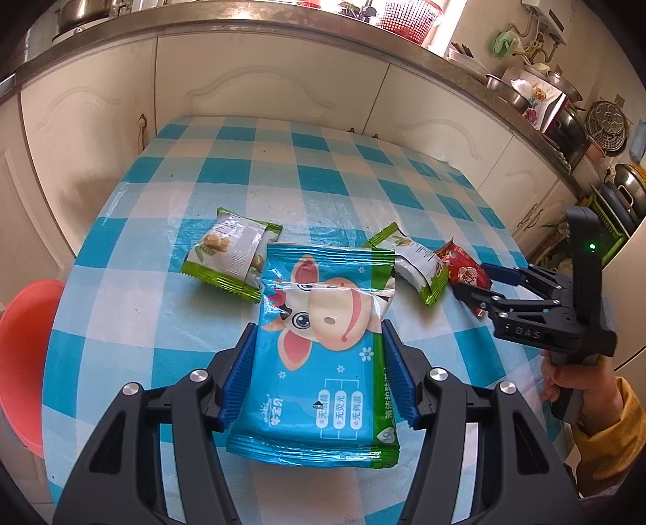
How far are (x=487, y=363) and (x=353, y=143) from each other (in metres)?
0.380

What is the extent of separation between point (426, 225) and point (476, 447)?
0.248 m

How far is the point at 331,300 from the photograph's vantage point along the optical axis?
0.403 ft

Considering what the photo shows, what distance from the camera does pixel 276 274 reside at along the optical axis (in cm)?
13.6

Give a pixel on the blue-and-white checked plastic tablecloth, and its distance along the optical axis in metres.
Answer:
(250,170), 0.259 metres

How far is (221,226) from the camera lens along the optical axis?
0.161m

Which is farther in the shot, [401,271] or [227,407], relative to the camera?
[401,271]

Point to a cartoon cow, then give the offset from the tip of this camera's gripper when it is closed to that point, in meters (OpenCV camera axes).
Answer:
(330,316), offset (0.006, -0.010, -0.013)

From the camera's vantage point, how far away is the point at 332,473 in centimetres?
10.1

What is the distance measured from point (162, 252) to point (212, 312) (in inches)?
2.61

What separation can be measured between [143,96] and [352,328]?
49.0 cm

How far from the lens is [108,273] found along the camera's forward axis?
0.446 ft

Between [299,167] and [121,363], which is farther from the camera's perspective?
[299,167]

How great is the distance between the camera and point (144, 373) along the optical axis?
4.24 inches

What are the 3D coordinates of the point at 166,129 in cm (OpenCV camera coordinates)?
(-23.5, -20.7, 28.7)

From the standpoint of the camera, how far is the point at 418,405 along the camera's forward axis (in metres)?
0.063

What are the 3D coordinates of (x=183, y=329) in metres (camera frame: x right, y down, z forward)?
(-0.084, 0.040, 0.133)

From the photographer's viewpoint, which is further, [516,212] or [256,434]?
[516,212]

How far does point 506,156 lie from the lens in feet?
1.613
